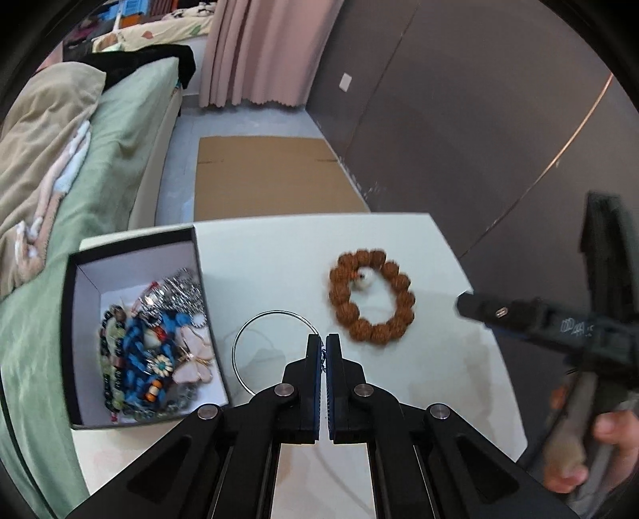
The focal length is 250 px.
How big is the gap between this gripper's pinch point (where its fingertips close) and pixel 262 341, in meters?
0.07

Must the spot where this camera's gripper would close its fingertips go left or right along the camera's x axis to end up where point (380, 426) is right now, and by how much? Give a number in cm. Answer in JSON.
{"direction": "right", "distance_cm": 1.7}

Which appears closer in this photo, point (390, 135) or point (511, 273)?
point (511, 273)

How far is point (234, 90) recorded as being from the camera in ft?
3.46

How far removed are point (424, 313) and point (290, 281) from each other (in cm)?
13.9

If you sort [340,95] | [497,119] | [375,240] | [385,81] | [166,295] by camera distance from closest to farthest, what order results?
[166,295] < [375,240] < [497,119] < [385,81] < [340,95]

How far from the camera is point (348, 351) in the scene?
0.639 ft

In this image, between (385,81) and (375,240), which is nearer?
(375,240)

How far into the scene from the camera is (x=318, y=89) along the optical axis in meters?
1.20

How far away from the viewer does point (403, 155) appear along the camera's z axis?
2.504ft

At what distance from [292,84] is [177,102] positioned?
702mm

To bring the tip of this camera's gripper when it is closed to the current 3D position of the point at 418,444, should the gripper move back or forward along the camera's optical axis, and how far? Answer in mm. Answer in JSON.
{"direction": "back", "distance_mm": 69}

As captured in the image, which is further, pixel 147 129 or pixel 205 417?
pixel 147 129

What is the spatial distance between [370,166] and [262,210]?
48.3cm

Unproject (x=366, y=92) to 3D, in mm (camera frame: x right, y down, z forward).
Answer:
(199, -811, 842)

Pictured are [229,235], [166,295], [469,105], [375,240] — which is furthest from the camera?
[469,105]

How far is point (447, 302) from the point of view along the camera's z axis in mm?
252

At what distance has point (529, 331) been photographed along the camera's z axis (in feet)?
0.31

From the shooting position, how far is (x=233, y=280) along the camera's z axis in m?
0.20

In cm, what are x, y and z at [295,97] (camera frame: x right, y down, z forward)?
(-16.4, -112.9, 123.6)

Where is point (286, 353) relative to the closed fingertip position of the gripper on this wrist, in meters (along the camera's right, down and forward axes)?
(-0.026, 0.023, 0.050)

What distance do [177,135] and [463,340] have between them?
139.0 cm

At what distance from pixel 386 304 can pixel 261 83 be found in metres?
1.52

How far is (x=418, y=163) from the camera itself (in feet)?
2.33

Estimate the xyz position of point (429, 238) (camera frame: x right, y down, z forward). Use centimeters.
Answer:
(14.0, -5.0, 29.7)

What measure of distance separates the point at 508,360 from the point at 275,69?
1.73m

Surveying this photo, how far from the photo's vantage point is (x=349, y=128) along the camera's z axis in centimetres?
102.0
